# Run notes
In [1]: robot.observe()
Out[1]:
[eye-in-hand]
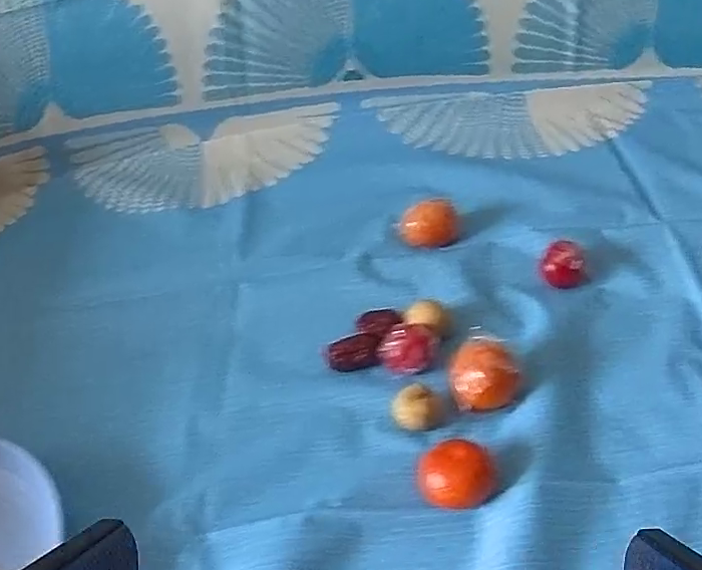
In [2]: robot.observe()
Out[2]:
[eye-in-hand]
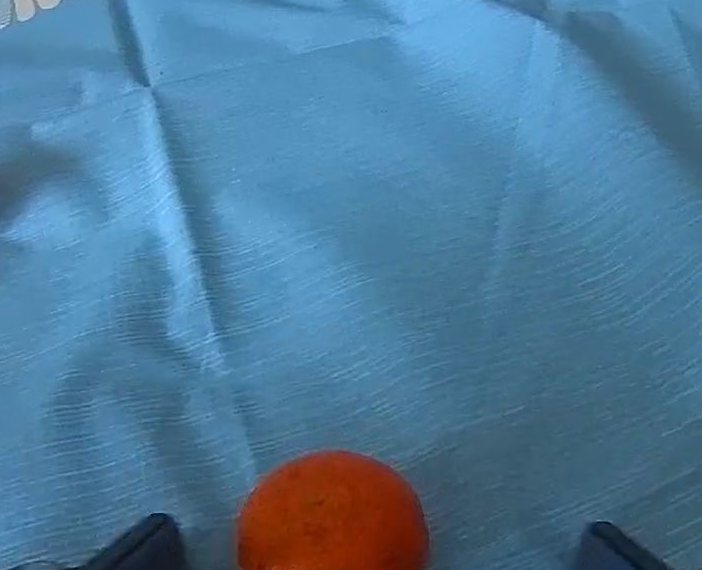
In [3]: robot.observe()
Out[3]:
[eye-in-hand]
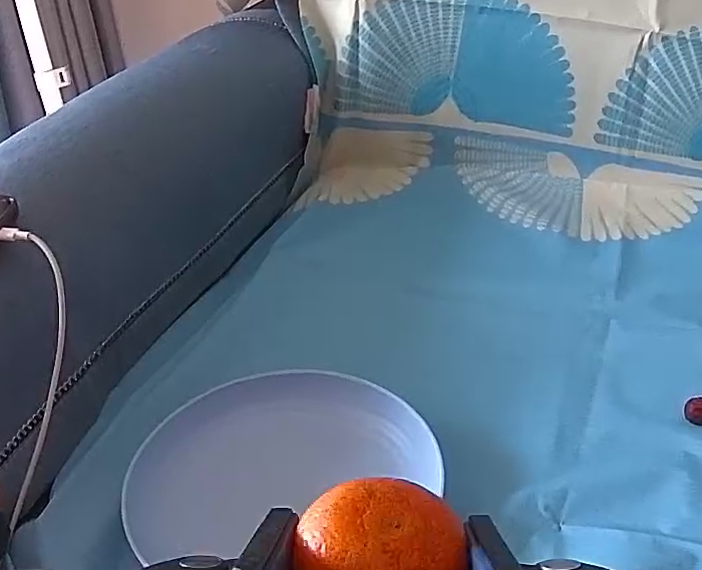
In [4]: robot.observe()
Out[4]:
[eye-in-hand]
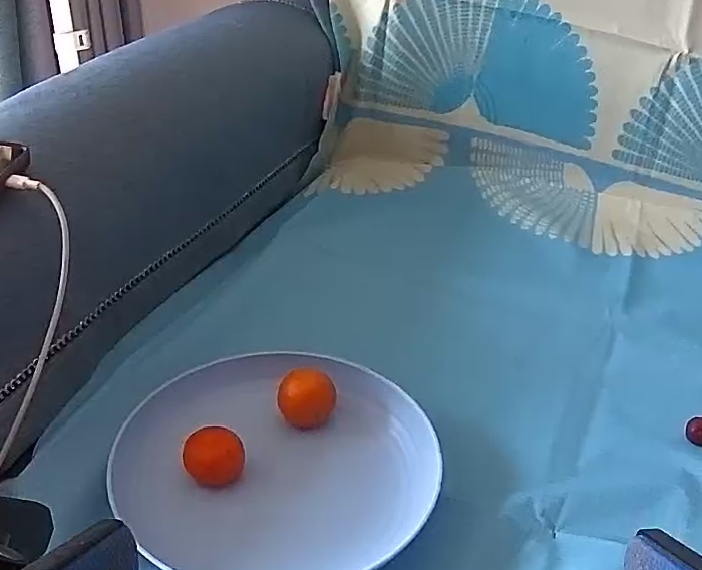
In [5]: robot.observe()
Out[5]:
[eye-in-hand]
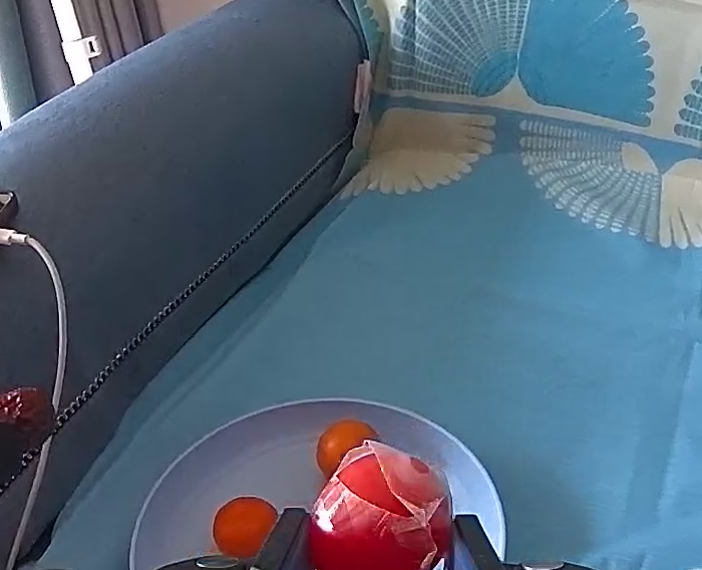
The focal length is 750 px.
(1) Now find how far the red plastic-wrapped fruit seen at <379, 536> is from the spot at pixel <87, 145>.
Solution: roughly 45 centimeters
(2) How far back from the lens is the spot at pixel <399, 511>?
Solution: The spot at pixel <399, 511> sits about 13 centimeters away.
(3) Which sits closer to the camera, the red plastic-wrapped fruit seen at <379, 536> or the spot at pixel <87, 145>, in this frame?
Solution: That's the red plastic-wrapped fruit seen at <379, 536>.
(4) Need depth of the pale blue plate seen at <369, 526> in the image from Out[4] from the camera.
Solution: I'd say 41 centimeters.
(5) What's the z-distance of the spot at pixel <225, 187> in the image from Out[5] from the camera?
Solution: Somewhere near 58 centimeters.
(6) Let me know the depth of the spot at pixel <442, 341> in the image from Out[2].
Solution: Maybe 19 centimeters.
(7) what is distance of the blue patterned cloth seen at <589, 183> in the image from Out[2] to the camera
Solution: Roughly 23 centimeters from the viewpoint.
